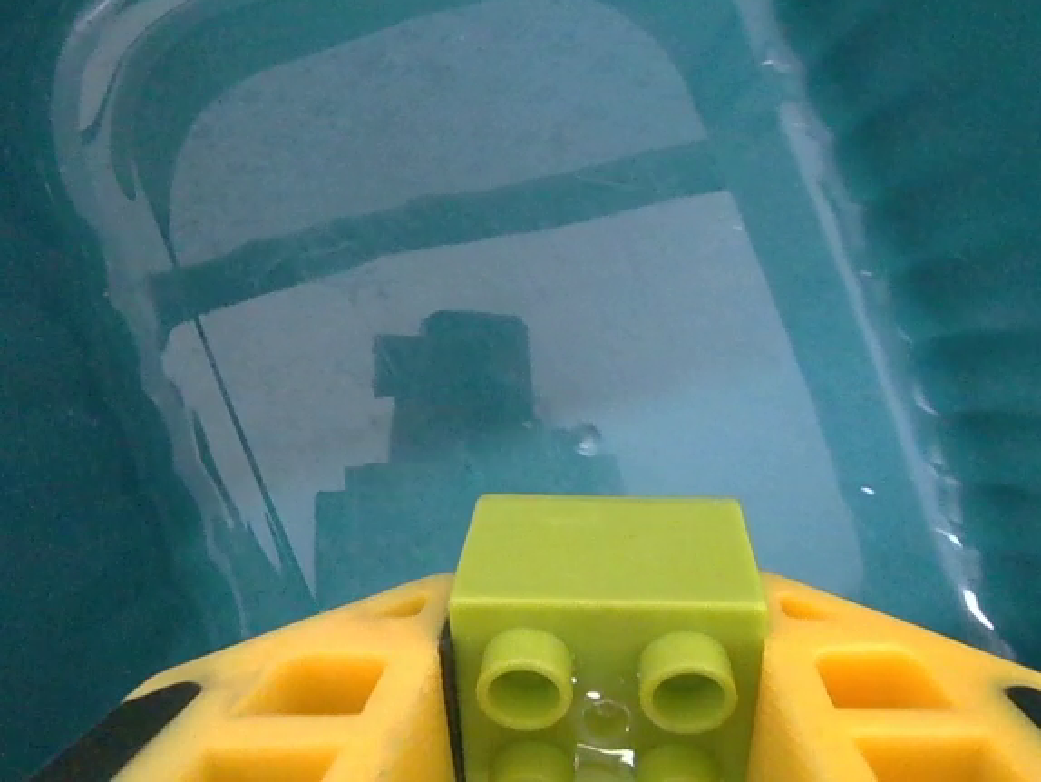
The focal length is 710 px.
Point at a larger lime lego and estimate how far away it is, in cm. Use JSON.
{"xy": [610, 617], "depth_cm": 6.9}
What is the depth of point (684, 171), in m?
0.140
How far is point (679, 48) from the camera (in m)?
0.140
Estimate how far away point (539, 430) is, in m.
0.134
